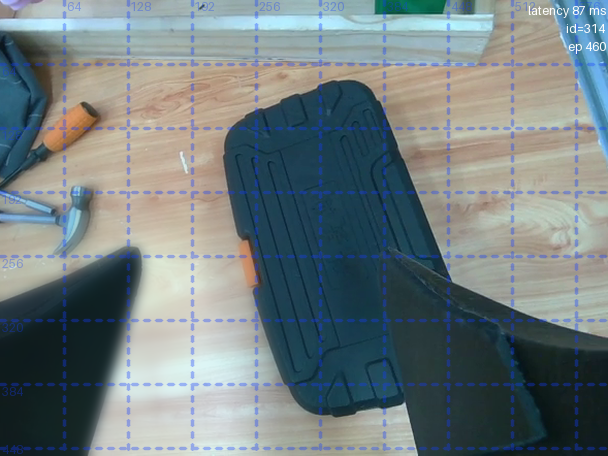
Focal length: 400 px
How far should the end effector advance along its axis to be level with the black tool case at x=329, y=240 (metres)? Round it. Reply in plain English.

Moving straight along its axis, the tool tip reaches the level of the black tool case at x=329, y=240 after 0.09 m.

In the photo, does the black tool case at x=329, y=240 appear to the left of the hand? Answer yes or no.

No.

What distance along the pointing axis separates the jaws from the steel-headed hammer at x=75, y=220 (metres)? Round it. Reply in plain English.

For the fingertips to be even with the steel-headed hammer at x=75, y=220, the arm must advance 0.17 m.

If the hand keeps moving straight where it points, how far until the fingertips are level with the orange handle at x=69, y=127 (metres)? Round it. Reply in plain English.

In the pointing direction, the distance still to close between the jaws and the orange handle at x=69, y=127 is 0.26 m.

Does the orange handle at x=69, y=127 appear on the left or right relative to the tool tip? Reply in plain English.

Aligning the TCP with the orange handle at x=69, y=127 requires a shift to the left.

